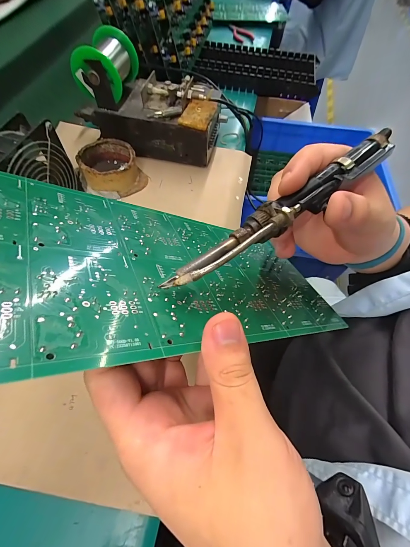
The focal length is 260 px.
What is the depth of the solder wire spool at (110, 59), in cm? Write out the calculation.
Edge pixels: (122, 31), (81, 89)
Actual size parallel to the image plane ≈ 10.4 cm
Size in pixels = √((122 − 81)² + (89 − 31)²) = 71 px
Distance = focal length × actual size ÷ size in pixels = 260 × 10.4 ÷ 71 = 38.1 cm
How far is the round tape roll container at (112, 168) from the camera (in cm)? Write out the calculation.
Edge pixels: (80, 177), (148, 177)
Actual size parallel to the image plane ≈ 10.6 cm
Size in pixels = 148 − 80 = 68 px
Distance = focal length × actual size ÷ size in pixels = 260 × 10.6 ÷ 68 = 40.5 cm
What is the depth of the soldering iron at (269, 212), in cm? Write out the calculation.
Edge pixels: (163, 288), (394, 145)
Actual size parallel to the image plane ≈ 17.0 cm
Size in pixels = √((394 − 163)² + (288 − 145)²) = 272 px
Distance = focal length × actual size ÷ size in pixels = 260 × 17.0 ÷ 272 = 16.2 cm
